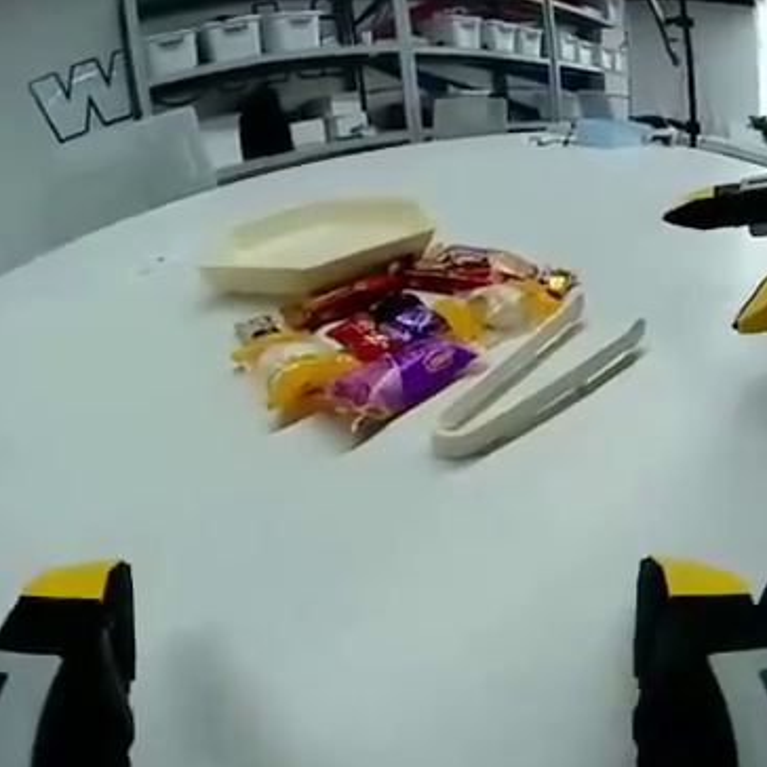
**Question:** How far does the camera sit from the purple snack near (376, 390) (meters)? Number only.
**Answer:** 0.197

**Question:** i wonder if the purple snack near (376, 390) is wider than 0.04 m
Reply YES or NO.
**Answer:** NO.

